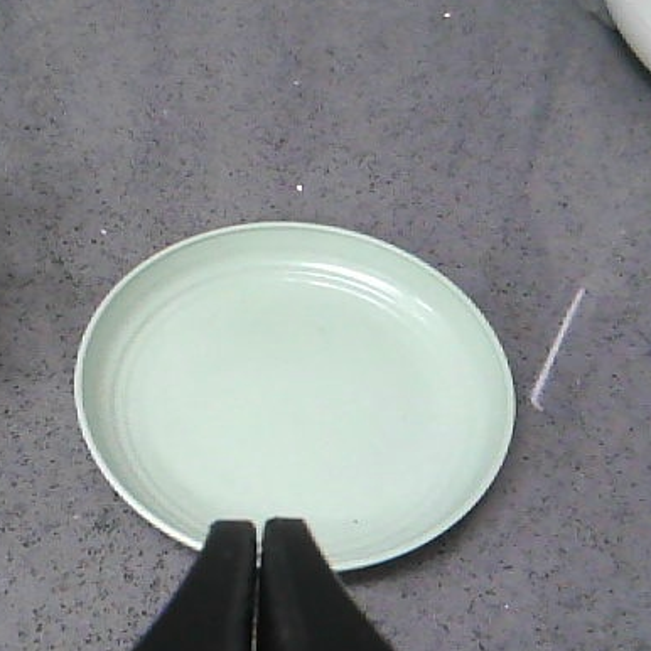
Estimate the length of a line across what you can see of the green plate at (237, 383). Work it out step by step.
Real size ≈ 19.5 cm
Opposite edges: (78, 359), (511, 425)
Apparent size = √((511 - 78)² + (425 - 359)²) = 438 px
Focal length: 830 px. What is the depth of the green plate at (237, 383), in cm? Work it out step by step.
Distance from the camera = focal length · real size / apparent size = 830 · 19.5 / 438 = 37.0 cm
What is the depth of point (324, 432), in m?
0.385
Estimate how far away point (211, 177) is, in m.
0.510
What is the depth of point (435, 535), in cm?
33.0
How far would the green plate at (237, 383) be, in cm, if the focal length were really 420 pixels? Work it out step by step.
Distance from the camera = focal length · real size / apparent size = 420 · 19.5 / 438 = 18.7 cm
